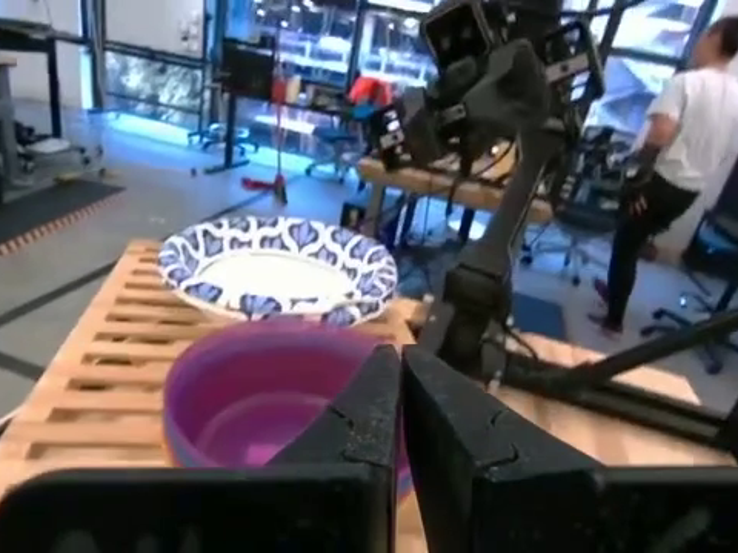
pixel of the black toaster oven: no black toaster oven in this image
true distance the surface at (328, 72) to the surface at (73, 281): 3.19 m
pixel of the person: (689, 139)
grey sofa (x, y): not in view
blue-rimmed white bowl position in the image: (275, 275)
